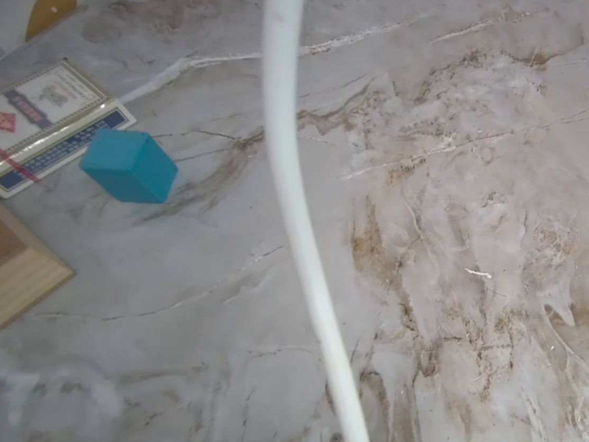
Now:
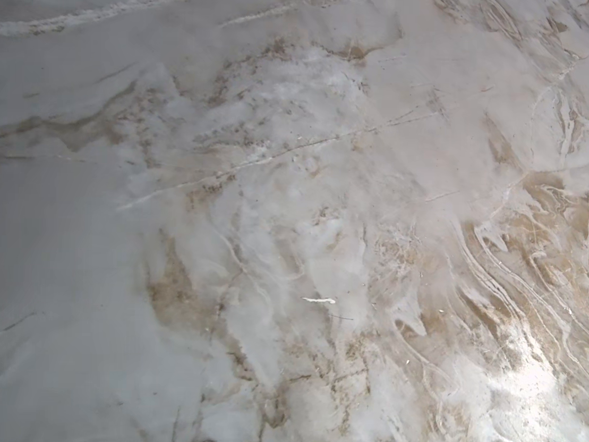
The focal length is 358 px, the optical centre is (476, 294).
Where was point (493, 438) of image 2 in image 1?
out of view
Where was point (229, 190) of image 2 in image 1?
[419, 171]
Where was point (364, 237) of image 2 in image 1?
[524, 223]
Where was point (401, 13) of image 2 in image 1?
[584, 22]
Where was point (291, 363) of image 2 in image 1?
[447, 323]
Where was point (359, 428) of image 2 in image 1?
[498, 399]
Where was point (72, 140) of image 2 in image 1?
[322, 127]
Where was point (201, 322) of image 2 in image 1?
[383, 274]
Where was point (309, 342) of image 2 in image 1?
[464, 309]
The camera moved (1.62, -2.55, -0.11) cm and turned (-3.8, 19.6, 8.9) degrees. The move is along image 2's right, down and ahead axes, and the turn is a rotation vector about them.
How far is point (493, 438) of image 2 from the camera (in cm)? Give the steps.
Same point in image 1: out of view, so can't triangulate
Estimated depth ~ 22.5 cm
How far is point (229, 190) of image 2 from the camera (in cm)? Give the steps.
Same point in image 1: (419, 171)
Lens distortion: small, but non-square pixels can throw off triangulation
Estimated depth ~ 22.8 cm
